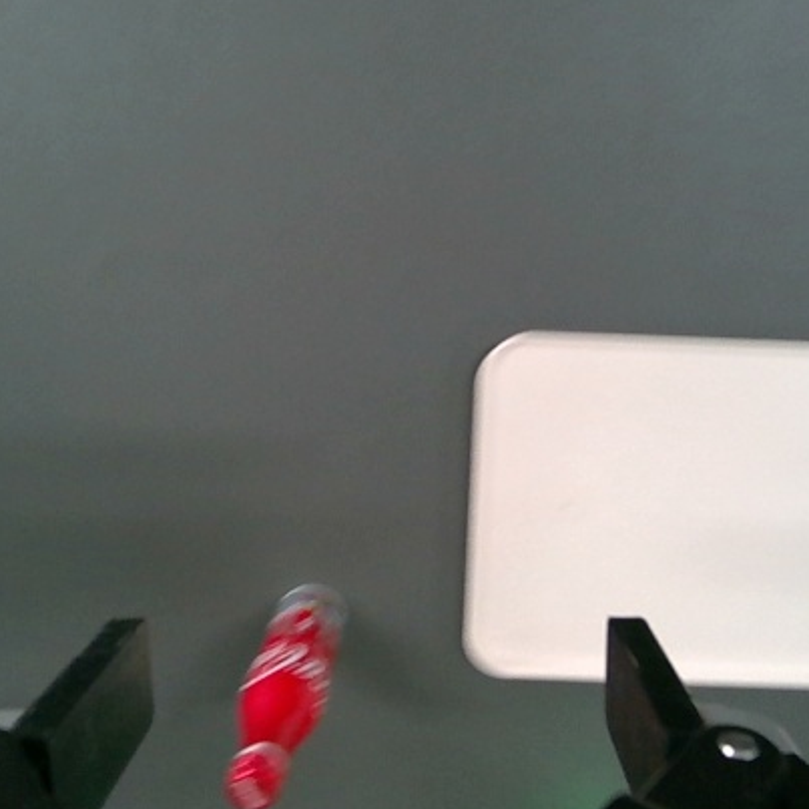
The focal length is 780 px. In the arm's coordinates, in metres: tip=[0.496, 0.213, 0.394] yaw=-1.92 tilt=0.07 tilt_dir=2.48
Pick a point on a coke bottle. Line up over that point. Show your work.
Coke bottle: pixel (284, 697)
Where the gripper would land: (419, 333)
Offset right in the picture: about -0.088 m
Offset up in the picture: about -0.220 m
Picture right, in the arm's axes = (cos(yaw), sin(yaw)) = (cos(-1.92), sin(-1.92)) = (-0.342, -0.940)
Picture up, in the arm's axes = (-sin(yaw), cos(yaw)) = (0.940, -0.342)
Move = offset right * picture right + offset up * picture up = -0.088 * (-0.342, -0.940) + (-0.220) * (0.940, -0.342) = (-0.177, 0.158) m
Target = tip + move = (0.496, 0.213) + (-0.177, 0.158) = (0.319, 0.371) m
Length of the move = sqrt((-0.177)^2 + 0.158^2) = 0.237 m
Lined up before moving (within 0.02 m)? 0.237 >= 0.02, so no
